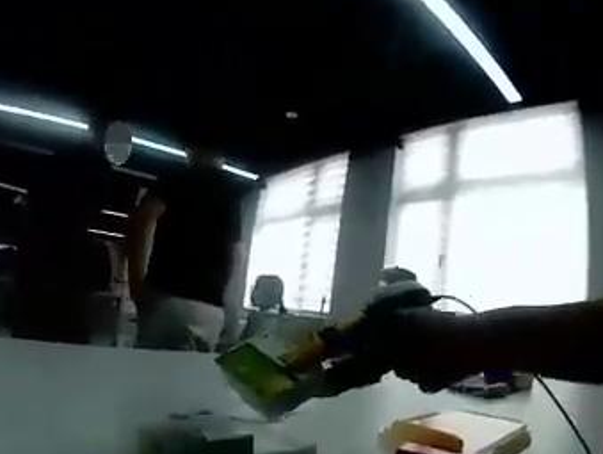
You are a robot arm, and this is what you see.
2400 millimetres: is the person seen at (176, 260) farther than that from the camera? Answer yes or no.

no

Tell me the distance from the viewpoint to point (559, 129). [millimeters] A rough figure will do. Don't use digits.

two thousand three hundred eleven millimetres

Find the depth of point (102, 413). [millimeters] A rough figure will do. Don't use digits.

four hundred twenty-nine millimetres

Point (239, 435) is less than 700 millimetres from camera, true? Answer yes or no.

yes

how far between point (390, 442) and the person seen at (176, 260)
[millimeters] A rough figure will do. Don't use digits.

one thousand one hundred twenty-one millimetres

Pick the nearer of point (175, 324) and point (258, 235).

point (175, 324)

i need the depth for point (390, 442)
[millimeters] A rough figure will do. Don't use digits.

four hundred forty-two millimetres

